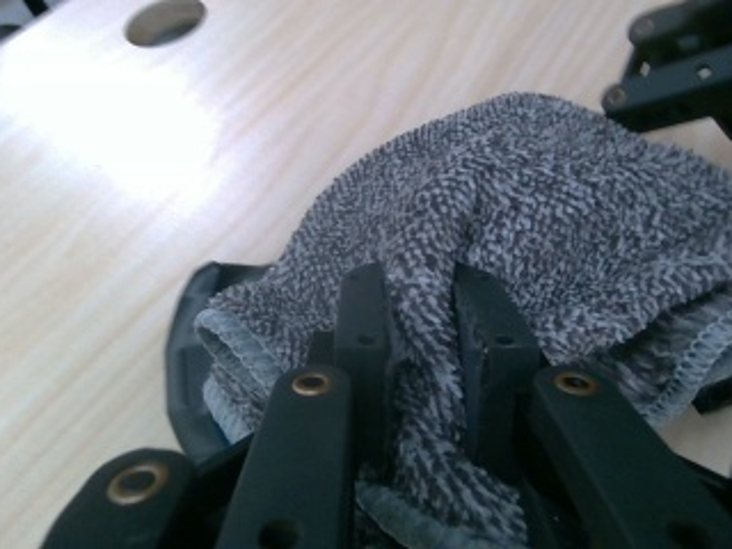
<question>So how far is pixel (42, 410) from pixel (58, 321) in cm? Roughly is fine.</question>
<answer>4 cm</answer>
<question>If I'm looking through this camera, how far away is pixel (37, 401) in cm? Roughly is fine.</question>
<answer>18 cm</answer>
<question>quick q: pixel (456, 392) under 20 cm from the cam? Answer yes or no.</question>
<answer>Yes</answer>
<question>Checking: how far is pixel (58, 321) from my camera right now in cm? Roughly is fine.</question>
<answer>19 cm</answer>
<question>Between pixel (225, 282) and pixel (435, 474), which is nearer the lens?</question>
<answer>Pixel (435, 474)</answer>
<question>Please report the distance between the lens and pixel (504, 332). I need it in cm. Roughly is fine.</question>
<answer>8 cm</answer>
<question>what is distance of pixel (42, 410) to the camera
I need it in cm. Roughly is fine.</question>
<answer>18 cm</answer>
